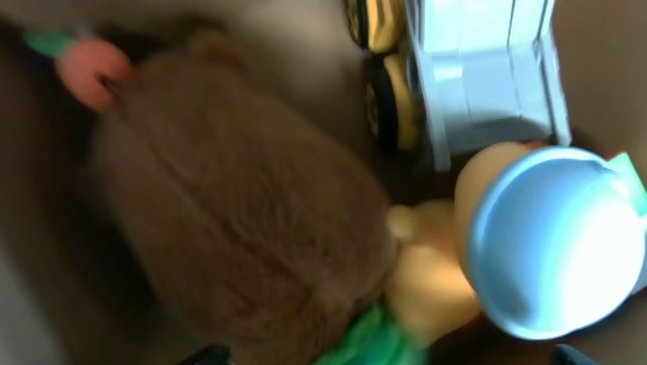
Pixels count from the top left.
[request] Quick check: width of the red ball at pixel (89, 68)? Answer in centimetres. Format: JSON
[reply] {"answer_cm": 1.9}
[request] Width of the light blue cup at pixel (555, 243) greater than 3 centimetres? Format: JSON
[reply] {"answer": true}
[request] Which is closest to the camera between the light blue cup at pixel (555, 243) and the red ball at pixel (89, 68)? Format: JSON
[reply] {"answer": "light blue cup"}
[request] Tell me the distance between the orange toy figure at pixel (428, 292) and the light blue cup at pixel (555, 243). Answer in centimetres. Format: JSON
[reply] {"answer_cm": 4.7}
